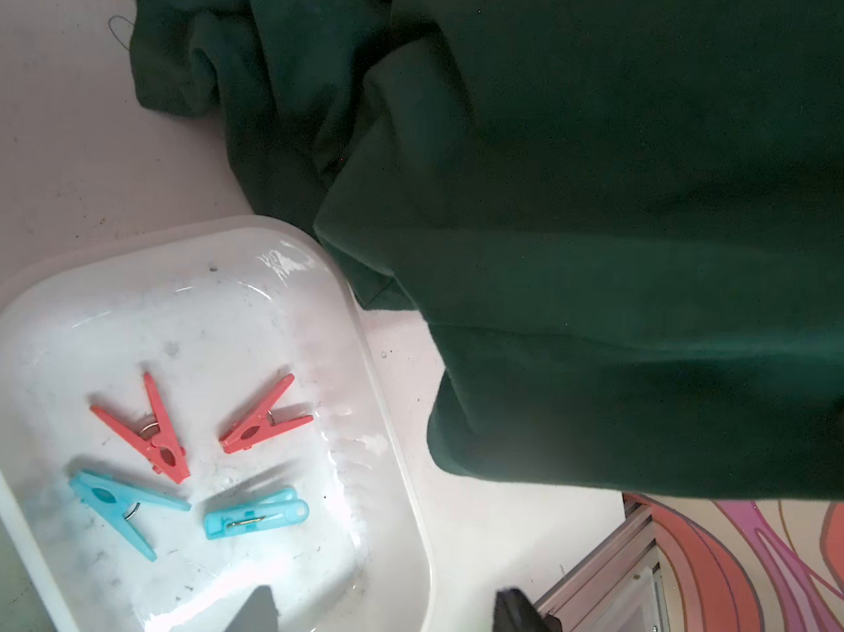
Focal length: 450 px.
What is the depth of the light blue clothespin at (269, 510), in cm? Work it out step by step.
Physical span ≈ 5.7 cm
Endpoints: (204, 524), (306, 503)
Span in pixels = √((306 − 204)² + (524 − 503)²) = 104 px
Distance = focal length × physical span ÷ span in pixels = 450 × 5.7 ÷ 104 = 24.7 cm
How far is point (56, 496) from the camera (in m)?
0.21
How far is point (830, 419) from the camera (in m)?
0.10
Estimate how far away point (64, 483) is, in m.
0.22
